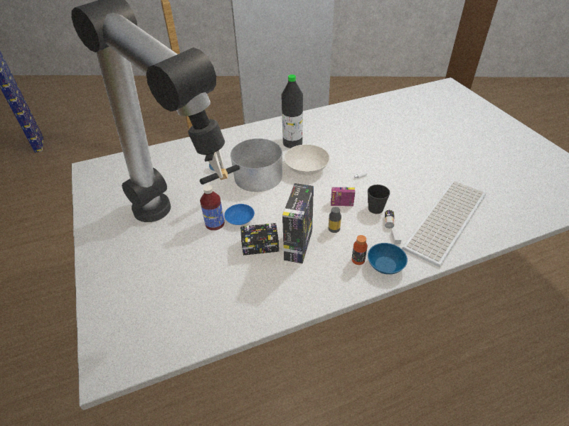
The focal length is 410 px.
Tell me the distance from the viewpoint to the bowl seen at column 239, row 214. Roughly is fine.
Approx. 1.5 m
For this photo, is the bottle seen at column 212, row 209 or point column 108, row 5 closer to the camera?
Point column 108, row 5
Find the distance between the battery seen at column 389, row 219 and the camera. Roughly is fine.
Approx. 1.4 m
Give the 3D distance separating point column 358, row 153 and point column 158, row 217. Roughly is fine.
Approx. 0.9 m
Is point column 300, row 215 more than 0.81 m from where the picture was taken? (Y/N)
Y
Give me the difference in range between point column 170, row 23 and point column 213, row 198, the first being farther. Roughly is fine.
Approx. 0.8 m
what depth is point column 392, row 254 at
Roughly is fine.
Approx. 1.3 m
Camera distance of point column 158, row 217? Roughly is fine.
Approx. 1.5 m
